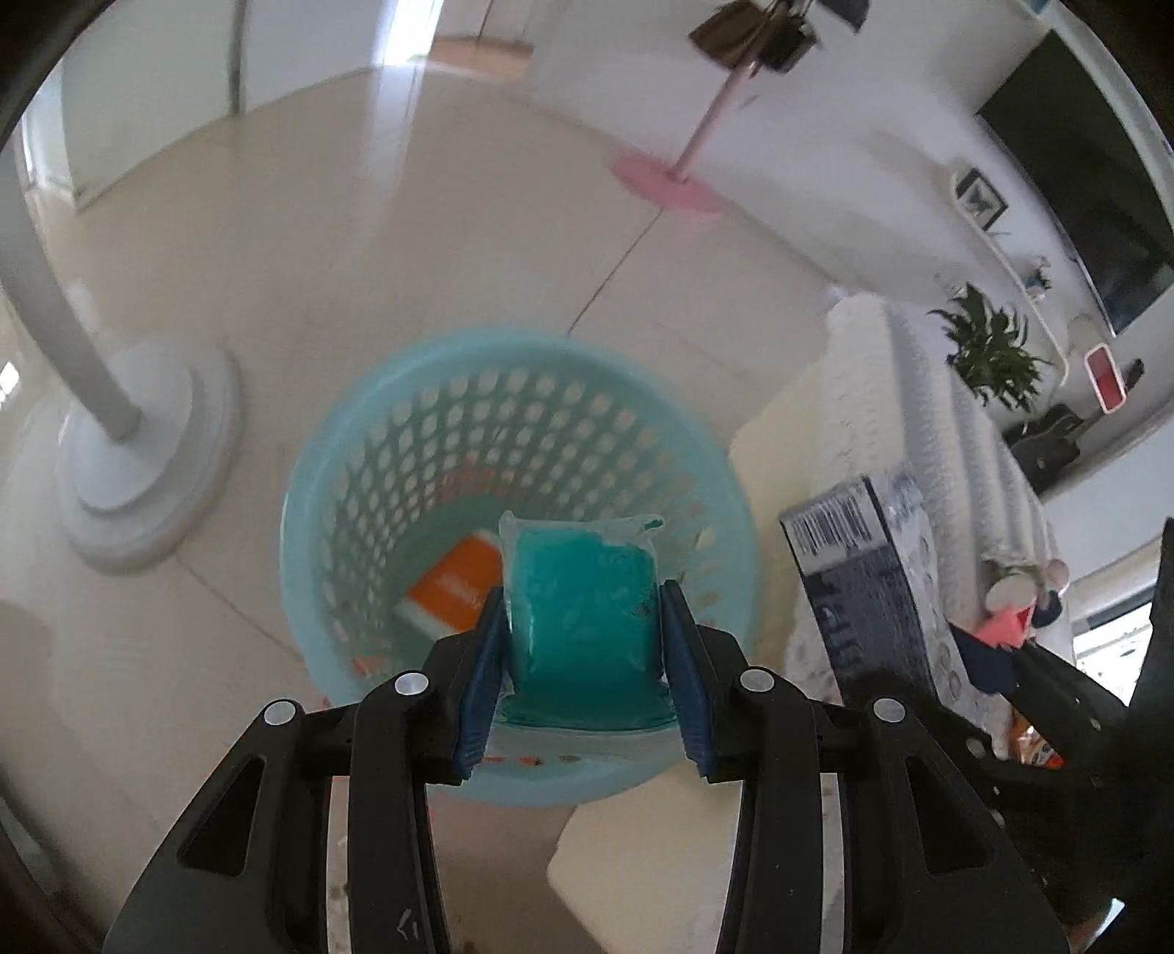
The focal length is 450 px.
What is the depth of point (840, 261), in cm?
131.7
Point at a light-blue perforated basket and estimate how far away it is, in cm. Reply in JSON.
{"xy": [470, 428], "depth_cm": 32.6}
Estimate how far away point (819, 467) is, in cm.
28.6
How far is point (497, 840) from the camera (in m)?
0.382
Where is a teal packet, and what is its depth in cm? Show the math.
Pixel: (585, 667)
Opposite edges: (509, 621), (658, 621)
Size in pixels = 658 - 509 = 149 px
Physical size ~ 3.6 cm
Distance from the camera = focal length * physical size / size in pixels = 450 * 3.6 / 149 = 10.9 cm
